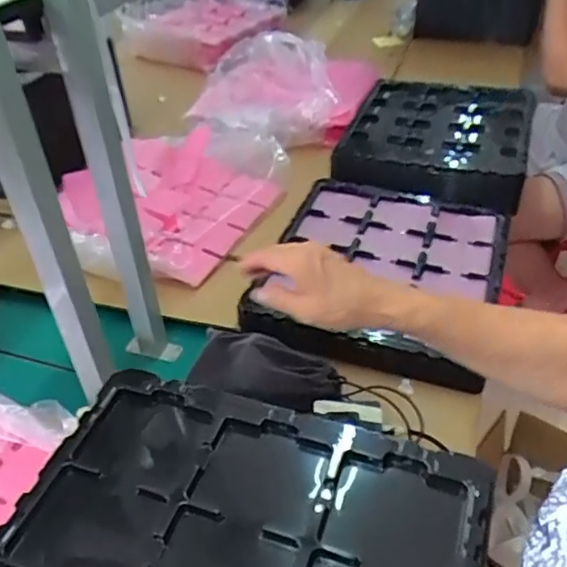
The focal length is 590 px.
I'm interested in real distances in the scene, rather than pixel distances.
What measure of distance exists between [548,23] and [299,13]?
74.1cm

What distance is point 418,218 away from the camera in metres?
0.947

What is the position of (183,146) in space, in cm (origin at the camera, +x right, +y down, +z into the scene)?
(-18.6, -25.6, 110.8)

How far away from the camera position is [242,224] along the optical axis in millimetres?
989

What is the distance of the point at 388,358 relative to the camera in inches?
29.02

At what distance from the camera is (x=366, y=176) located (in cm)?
101.5

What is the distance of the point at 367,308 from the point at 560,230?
1014 millimetres

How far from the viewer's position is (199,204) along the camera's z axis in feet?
3.382

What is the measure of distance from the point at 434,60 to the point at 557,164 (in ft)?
1.229

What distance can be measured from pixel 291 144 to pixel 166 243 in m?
0.387

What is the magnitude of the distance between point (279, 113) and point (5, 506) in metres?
0.800

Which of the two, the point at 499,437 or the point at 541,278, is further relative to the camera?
the point at 541,278

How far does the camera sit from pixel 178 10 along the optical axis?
1555 millimetres

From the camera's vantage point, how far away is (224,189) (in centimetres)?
105.5

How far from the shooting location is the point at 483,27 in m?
1.424

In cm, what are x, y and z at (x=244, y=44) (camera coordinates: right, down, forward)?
(-9.1, -55.7, 138.0)

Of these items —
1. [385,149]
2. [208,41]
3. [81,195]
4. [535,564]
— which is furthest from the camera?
[208,41]

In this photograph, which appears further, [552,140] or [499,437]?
[552,140]

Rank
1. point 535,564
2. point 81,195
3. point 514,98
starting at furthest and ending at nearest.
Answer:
point 514,98
point 81,195
point 535,564

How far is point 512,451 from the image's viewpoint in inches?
41.44

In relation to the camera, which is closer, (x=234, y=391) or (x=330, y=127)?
(x=234, y=391)

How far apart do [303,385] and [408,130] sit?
0.588m

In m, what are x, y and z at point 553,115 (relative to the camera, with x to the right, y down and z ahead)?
(0.667, -0.416, 1.464)
